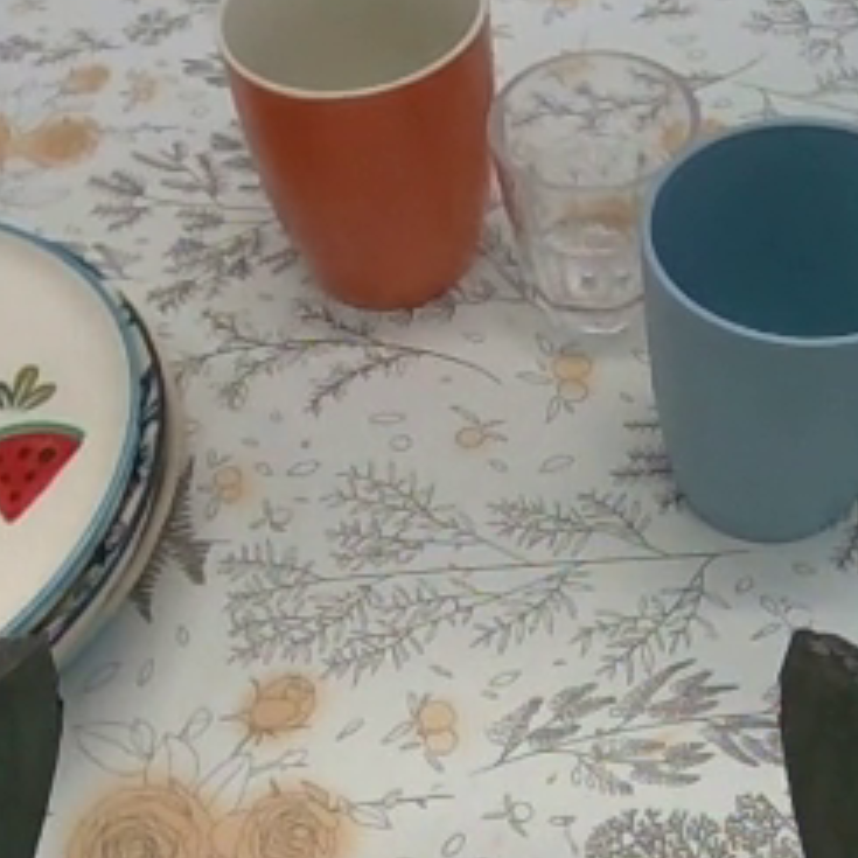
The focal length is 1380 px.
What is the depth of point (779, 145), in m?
0.36
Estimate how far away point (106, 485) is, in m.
0.39
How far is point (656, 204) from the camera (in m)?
0.35
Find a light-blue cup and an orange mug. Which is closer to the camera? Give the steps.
Light-blue cup: pixel (803, 239), depth ≈ 37.4 cm
Orange mug: pixel (351, 29), depth ≈ 44.1 cm
Depths: 37.4 < 44.1
Closer: light-blue cup
